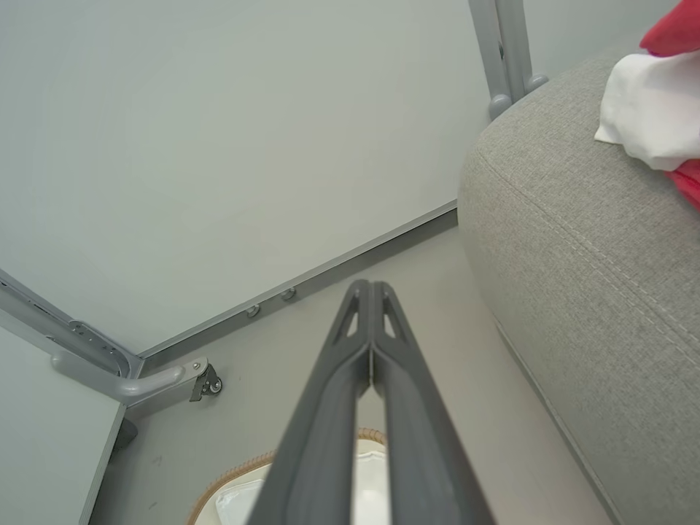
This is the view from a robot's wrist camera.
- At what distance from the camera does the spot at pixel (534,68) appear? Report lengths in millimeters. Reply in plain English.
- The camera sees the spot at pixel (534,68) at a depth of 580 millimeters.
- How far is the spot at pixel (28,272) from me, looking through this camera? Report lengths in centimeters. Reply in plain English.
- From the viewpoint of this photo, the spot at pixel (28,272) is 68.2 centimeters away.
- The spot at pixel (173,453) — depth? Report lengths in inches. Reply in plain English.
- From the lens, the spot at pixel (173,453) is about 27.8 inches away.
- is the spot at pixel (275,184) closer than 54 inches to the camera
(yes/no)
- yes
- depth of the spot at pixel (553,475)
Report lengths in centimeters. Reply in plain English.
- The z-distance from the camera to the spot at pixel (553,475) is 40.7 centimeters.
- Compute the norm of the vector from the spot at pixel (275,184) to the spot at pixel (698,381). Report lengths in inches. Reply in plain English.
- From the spot at pixel (275,184) to the spot at pixel (698,381) it is 23.7 inches.
